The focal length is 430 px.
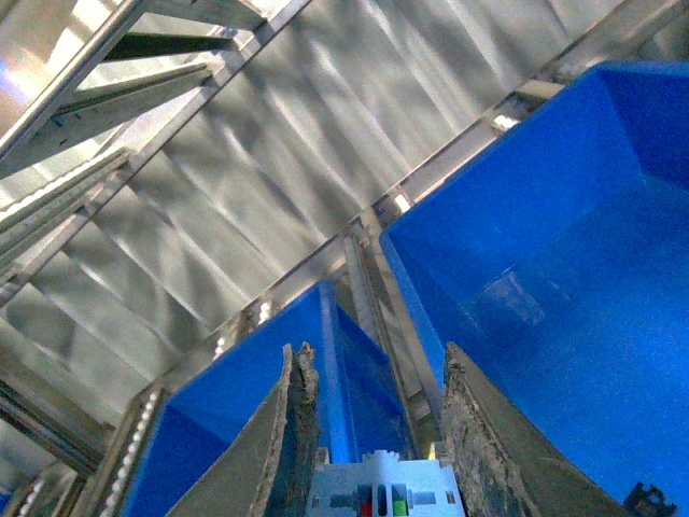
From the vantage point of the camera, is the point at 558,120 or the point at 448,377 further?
the point at 558,120

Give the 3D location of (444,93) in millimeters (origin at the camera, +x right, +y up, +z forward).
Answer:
(279, 478, 1199)

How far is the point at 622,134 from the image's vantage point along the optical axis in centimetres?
56.2

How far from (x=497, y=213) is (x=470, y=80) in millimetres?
739

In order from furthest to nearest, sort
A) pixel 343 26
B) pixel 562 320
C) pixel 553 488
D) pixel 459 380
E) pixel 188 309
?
1. pixel 188 309
2. pixel 343 26
3. pixel 562 320
4. pixel 459 380
5. pixel 553 488

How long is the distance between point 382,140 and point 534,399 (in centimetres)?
92.7

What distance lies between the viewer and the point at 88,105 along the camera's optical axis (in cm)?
44.5

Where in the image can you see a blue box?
(561, 301)

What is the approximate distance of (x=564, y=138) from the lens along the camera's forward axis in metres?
0.56

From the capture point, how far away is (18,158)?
1.119ft

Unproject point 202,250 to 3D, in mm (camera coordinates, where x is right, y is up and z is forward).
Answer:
(-457, 42, 1384)

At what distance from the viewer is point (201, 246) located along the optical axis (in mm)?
1379

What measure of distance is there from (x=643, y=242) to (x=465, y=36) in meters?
0.84

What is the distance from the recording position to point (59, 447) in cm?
130.4

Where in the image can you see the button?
(399, 506)

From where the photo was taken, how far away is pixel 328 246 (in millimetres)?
1329

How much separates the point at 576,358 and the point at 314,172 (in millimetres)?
954

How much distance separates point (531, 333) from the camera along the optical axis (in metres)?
0.55

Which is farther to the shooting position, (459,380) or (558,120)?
(558,120)
